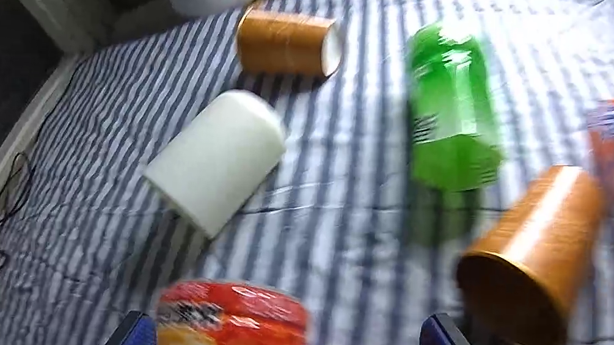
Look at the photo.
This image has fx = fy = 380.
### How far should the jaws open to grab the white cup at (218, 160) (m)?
~0.069 m

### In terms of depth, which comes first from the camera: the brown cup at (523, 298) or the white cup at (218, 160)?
the brown cup

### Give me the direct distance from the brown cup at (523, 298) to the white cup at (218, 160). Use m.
~0.211 m

